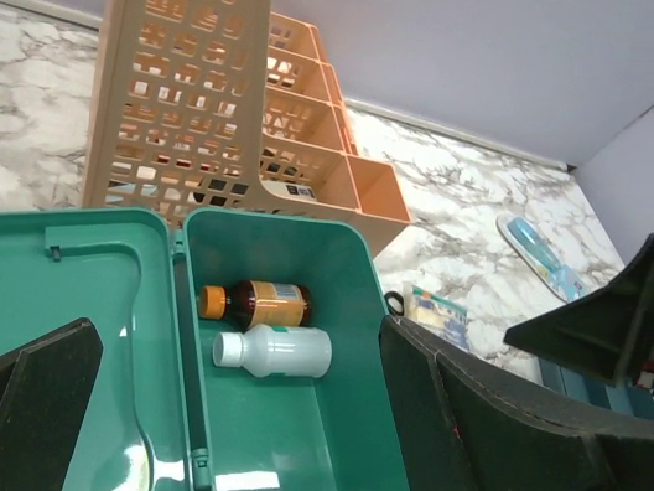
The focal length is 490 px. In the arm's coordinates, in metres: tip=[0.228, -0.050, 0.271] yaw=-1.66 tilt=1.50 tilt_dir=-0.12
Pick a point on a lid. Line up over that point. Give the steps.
Lid: pixel (0, 279)
Spot straight below the gripper: (145, 453)
Error right in the picture: about -0.104 m
Error up in the picture: about 0.104 m
Picture right, in the arm's axes = (cos(yaw), sin(yaw)) = (cos(-1.66), sin(-1.66)) = (-0.089, -0.996)
Picture up, in the arm's axes = (-sin(yaw), cos(yaw)) = (0.996, -0.089)
Move = error right * picture right + error up * picture up = -0.104 * (-0.089, -0.996) + 0.104 * (0.996, -0.089) = (0.113, 0.094) m
New position = tip + move = (0.228, -0.050) + (0.113, 0.094) = (0.341, 0.044) m
Distance to move = sqrt(0.113^2 + 0.094^2) = 0.147 m
Lined up to begin with (within 0.02 m)? 0.147 >= 0.02, so no
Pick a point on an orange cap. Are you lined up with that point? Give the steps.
Orange cap: pixel (212, 296)
Spot straight below the gripper: (145, 453)
Error right in the picture: about 0.050 m
Error up in the picture: about 0.149 m
Picture right, in the arm's axes = (cos(yaw), sin(yaw)) = (cos(-1.66), sin(-1.66)) = (-0.089, -0.996)
Picture up, in the arm's axes = (-sin(yaw), cos(yaw)) = (0.996, -0.089)
Move = error right * picture right + error up * picture up = 0.050 * (-0.089, -0.996) + 0.149 * (0.996, -0.089) = (0.144, -0.063) m
New position = tip + move = (0.228, -0.050) + (0.144, -0.063) = (0.372, -0.113) m
Distance to move = sqrt(0.144^2 + (-0.063)^2) = 0.157 m
Lined up (within 0.02 m)? 0.157 >= 0.02, so no
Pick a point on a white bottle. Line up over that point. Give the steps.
White bottle: pixel (266, 350)
Spot straight below the gripper: (145, 453)
Error right in the picture: about 0.098 m
Error up in the picture: about 0.105 m
Picture right, in the arm's axes = (cos(yaw), sin(yaw)) = (cos(-1.66), sin(-1.66)) = (-0.089, -0.996)
Picture up, in the arm's axes = (-sin(yaw), cos(yaw)) = (0.996, -0.089)
Move = error right * picture right + error up * picture up = 0.098 * (-0.089, -0.996) + 0.105 * (0.996, -0.089) = (0.096, -0.107) m
New position = tip + move = (0.228, -0.050) + (0.096, -0.107) = (0.324, -0.157) m
Distance to move = sqrt(0.096^2 + (-0.107)^2) = 0.144 m
Lined up to begin with (within 0.02 m)? 0.144 >= 0.02, so no
